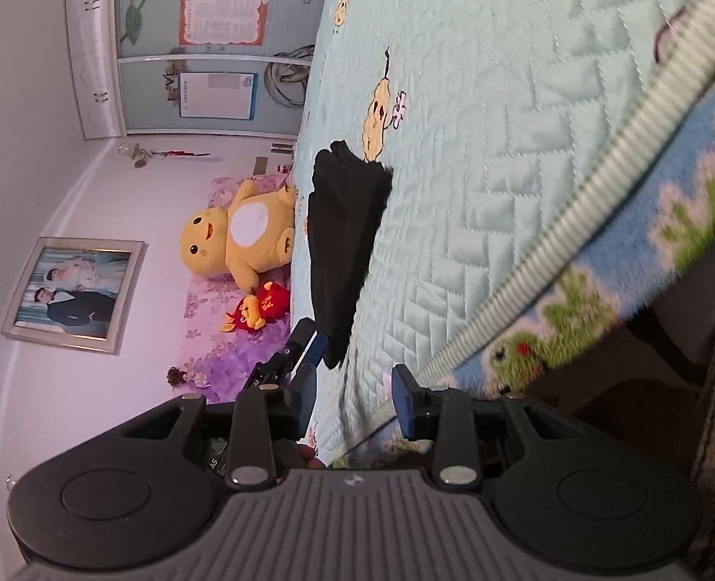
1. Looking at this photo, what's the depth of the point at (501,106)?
The point at (501,106) sits about 12.8cm away.
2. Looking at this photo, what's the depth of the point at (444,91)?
The point at (444,91) sits about 18.2cm away.
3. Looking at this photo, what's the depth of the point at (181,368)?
The point at (181,368) sits about 141.3cm away.
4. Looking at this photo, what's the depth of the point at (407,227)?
The point at (407,227) sits about 23.4cm away.
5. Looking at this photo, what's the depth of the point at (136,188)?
The point at (136,188) sits about 212.0cm away.
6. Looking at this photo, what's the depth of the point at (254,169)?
The point at (254,169) sits about 246.9cm away.
